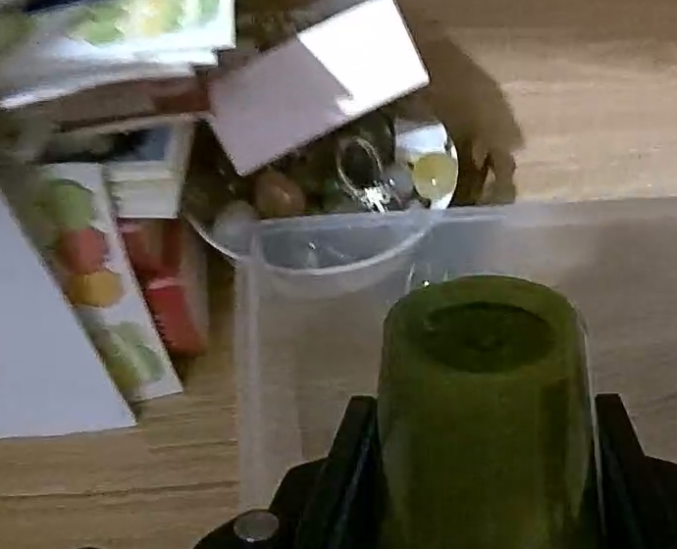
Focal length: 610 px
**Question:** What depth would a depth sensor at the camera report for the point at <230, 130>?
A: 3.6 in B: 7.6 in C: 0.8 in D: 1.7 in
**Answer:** B: 7.6 in

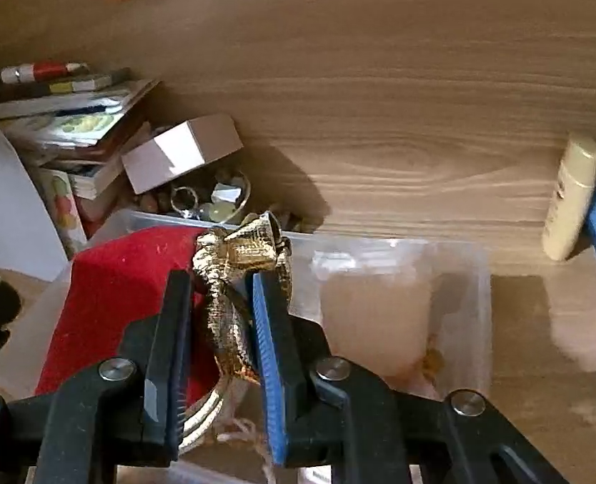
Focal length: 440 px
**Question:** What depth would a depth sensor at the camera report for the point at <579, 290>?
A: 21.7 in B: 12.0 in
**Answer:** B: 12.0 in

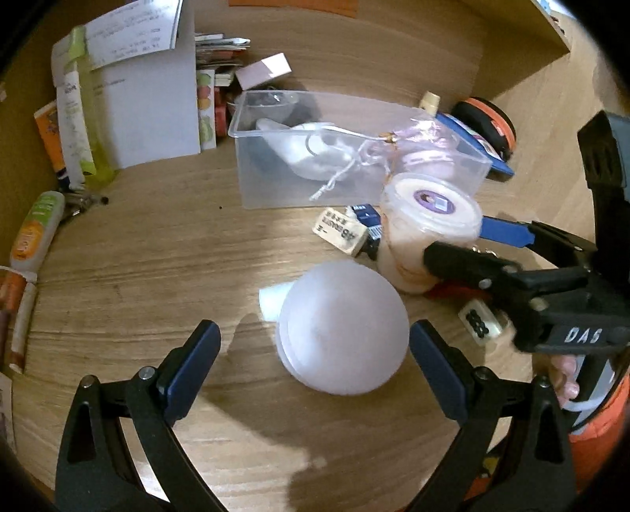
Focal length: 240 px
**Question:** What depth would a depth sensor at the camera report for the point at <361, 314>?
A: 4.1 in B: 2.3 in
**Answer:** A: 4.1 in

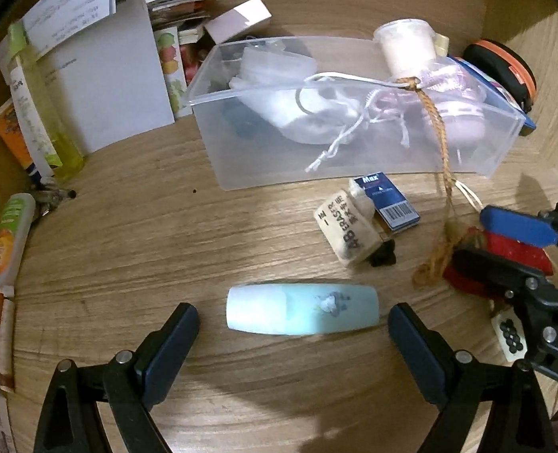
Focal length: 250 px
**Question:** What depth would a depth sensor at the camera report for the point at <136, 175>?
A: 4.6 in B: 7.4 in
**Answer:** B: 7.4 in

